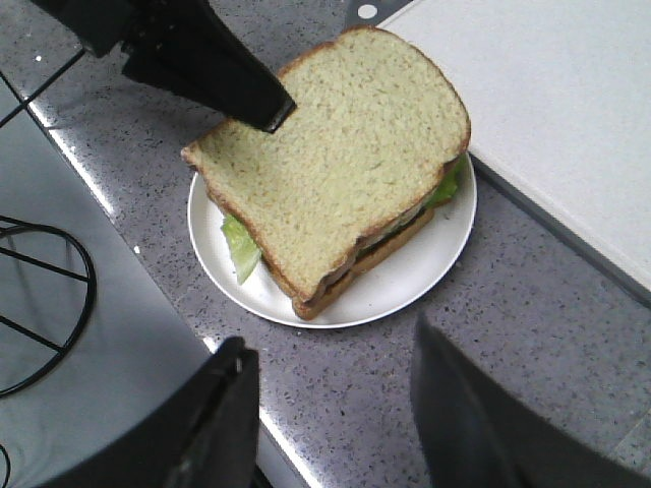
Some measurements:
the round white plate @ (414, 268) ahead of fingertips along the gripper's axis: 18 cm
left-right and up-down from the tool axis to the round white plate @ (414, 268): Right: 5 cm, down: 6 cm
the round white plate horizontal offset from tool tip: Right: 5 cm
